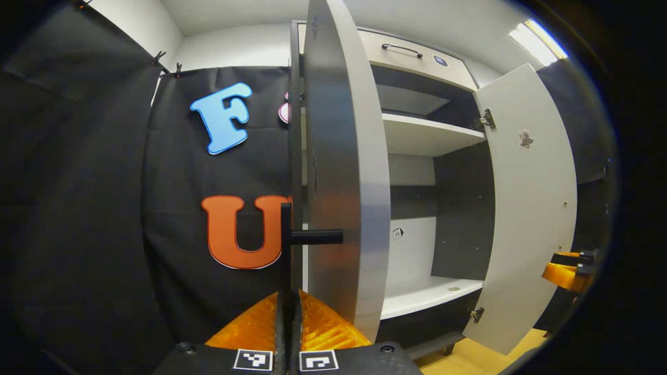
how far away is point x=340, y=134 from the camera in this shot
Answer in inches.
Approx. 5.8 in
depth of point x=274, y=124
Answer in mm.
Approx. 679 mm
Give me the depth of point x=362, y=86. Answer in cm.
Approx. 12.7 cm
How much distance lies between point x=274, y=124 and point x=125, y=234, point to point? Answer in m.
Approx. 0.638 m
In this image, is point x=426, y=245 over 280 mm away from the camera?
Yes
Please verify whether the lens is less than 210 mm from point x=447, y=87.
No
